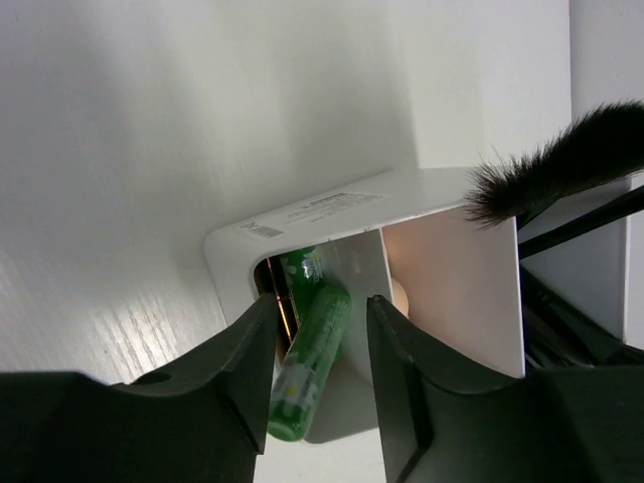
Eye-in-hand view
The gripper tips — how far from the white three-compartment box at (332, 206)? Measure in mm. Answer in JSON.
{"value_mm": 62}
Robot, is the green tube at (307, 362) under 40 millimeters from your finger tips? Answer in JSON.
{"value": true}
